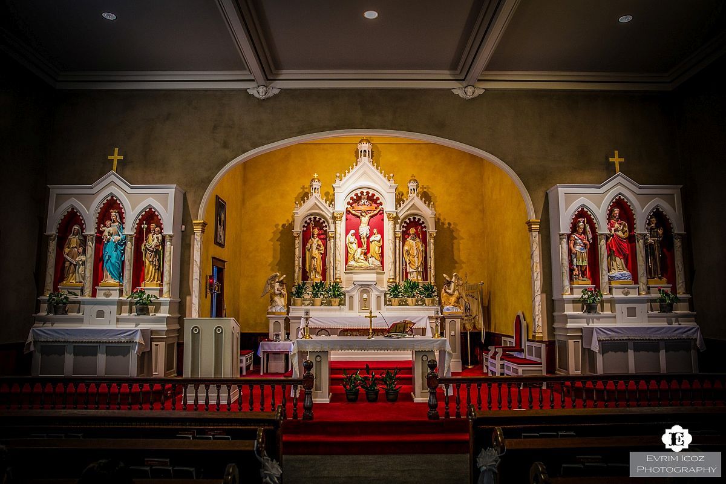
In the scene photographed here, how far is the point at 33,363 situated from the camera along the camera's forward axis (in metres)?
6.97

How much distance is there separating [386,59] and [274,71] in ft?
5.86

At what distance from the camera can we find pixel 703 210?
7.66 meters

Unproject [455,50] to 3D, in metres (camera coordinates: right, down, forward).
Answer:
(1.36, -2.80, 7.53)

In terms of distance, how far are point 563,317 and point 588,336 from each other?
0.46 metres

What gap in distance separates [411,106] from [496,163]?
1641 millimetres

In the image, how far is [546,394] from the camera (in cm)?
723

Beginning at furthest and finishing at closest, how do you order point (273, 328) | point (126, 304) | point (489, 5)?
point (273, 328) > point (126, 304) > point (489, 5)

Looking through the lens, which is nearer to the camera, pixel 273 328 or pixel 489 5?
pixel 489 5

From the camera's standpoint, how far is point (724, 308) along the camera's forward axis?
7.25m

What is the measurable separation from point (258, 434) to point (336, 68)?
6389mm

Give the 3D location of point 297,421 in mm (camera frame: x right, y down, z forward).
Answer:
(-709, 1936, 5555)

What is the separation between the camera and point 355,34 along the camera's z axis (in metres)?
7.06

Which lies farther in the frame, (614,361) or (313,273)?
(313,273)

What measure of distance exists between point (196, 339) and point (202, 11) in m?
4.13

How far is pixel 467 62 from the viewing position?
25.2ft

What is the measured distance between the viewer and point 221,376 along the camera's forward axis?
21.5 feet

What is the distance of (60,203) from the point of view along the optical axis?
25.0 feet

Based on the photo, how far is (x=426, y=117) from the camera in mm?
8234

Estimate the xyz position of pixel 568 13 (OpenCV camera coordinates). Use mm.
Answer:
(2593, -2891, 6496)

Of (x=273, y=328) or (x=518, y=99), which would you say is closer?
(x=518, y=99)

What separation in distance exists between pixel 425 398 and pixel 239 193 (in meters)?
6.86

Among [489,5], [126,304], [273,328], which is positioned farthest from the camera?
[273,328]
